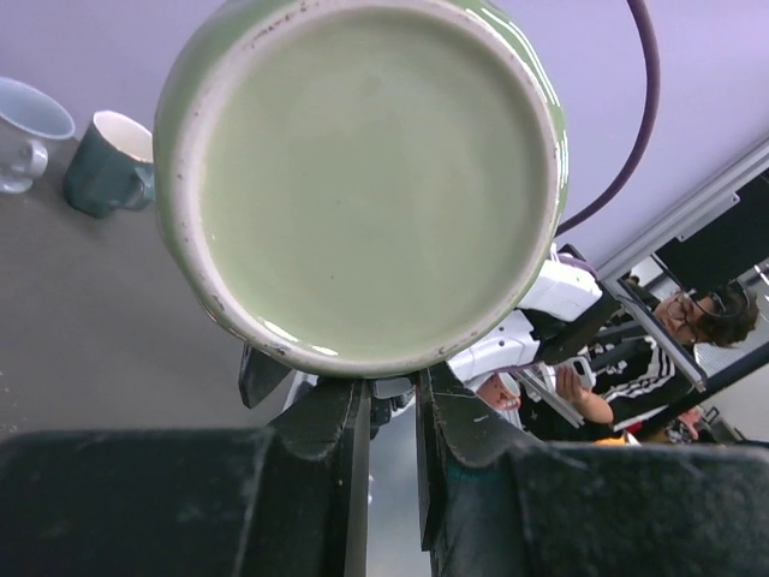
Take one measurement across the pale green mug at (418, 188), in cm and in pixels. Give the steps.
Real size ≈ 7.3 cm
Edge pixels: (156, 188), (565, 188)
Apparent size = 565 - 156 = 409 px
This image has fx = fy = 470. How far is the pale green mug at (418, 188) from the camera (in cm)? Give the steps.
Depth = focal length × real size / apparent size = 470 × 7.3 / 409 = 8.4 cm
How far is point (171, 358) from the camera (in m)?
0.536
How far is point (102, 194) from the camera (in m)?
0.565
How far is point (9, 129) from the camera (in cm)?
46.5
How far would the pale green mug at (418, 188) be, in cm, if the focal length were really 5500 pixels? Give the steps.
Depth = focal length × real size / apparent size = 5500 × 7.3 / 409 = 98.2 cm
